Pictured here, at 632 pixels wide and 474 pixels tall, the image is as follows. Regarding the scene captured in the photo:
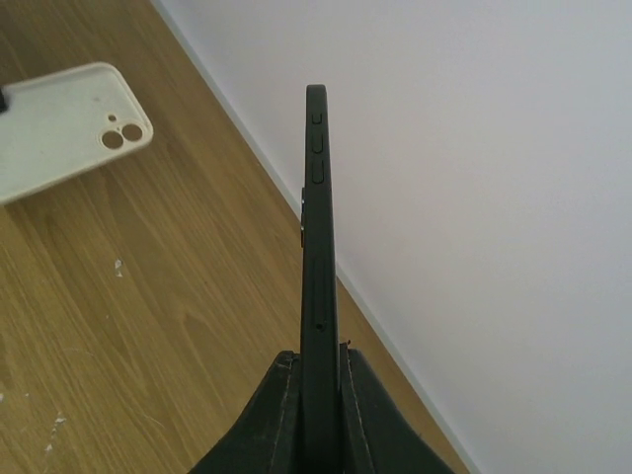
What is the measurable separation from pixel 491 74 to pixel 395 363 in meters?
0.384

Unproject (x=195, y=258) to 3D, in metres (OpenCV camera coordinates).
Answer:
(-0.136, 0.022, 0.428)

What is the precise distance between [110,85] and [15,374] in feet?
0.799

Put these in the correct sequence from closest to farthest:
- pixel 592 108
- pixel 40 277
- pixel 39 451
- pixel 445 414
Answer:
1. pixel 39 451
2. pixel 40 277
3. pixel 592 108
4. pixel 445 414

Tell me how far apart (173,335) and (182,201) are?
160mm

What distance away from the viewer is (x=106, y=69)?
0.336m

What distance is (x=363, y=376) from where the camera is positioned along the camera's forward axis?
75 millimetres

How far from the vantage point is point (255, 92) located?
575 mm

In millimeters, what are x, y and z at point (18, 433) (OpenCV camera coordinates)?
(-214, 139, 273)

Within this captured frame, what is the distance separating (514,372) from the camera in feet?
1.593

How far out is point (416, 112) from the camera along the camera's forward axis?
44.7 centimetres

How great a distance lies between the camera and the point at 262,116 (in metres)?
0.583

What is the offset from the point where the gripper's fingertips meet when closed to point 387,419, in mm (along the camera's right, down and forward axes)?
(10, -5, -36)

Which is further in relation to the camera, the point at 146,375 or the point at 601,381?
the point at 601,381

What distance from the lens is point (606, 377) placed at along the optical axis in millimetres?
424

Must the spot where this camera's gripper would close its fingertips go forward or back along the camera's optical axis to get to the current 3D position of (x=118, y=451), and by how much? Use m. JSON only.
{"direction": "forward", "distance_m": 0.208}

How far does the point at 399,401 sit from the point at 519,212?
0.942 ft

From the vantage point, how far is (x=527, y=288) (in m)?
0.442

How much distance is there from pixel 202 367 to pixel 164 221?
164mm

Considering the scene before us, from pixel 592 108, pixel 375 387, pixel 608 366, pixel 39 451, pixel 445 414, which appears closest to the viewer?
pixel 375 387

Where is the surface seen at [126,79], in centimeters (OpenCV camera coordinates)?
(-24.4, -20.4, 49.1)

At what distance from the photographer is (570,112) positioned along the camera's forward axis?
1.188ft

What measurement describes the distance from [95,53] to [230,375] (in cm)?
42.7

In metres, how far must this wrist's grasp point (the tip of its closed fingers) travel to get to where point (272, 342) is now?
0.357

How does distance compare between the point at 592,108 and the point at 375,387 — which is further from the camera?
the point at 592,108

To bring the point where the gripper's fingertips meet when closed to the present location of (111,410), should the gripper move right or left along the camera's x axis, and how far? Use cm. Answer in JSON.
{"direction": "left", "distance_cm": 17.0}

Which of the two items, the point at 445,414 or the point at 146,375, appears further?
the point at 445,414
